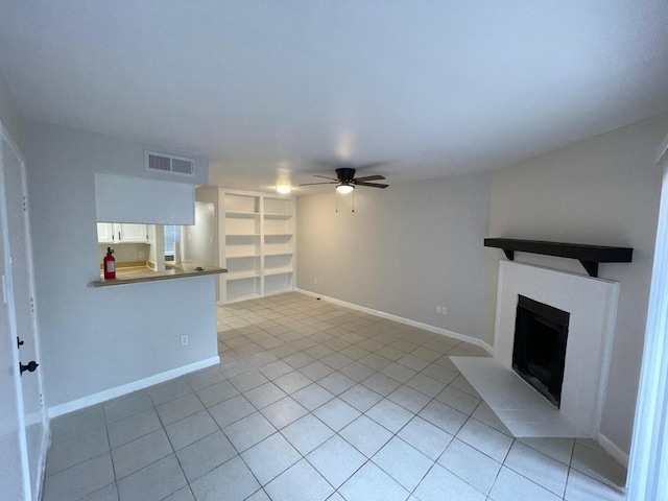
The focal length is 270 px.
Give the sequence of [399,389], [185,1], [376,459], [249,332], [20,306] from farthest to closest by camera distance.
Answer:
1. [249,332]
2. [399,389]
3. [376,459]
4. [20,306]
5. [185,1]

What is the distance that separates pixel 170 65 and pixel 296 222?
535 cm

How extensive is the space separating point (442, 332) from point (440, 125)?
3224 mm

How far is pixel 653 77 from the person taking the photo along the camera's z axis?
1.35m

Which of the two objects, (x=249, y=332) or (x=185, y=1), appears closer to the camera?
(x=185, y=1)

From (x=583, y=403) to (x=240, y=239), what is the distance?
5901 mm

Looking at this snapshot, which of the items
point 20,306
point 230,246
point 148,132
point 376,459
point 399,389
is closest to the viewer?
point 20,306

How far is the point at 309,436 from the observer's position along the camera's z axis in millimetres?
2107

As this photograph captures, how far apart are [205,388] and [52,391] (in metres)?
1.18

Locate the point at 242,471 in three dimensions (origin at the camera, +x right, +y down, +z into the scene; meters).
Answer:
(-0.61, 1.48, 1.79)

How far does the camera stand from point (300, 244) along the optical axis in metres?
6.64

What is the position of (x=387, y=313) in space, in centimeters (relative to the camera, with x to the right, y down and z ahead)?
(99, 116, 491)

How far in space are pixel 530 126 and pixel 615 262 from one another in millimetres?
1181

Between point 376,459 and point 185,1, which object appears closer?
point 185,1

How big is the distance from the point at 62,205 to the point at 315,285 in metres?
4.65

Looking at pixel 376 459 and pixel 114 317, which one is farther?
pixel 114 317

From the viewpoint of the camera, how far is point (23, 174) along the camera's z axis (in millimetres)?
1948

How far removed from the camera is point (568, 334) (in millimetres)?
2400

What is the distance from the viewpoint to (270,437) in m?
2.09

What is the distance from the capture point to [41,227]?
2.14m

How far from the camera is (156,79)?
143 cm

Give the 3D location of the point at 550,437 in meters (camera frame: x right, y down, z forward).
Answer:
(1.72, 1.49, 2.13)

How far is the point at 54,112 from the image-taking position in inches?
74.6
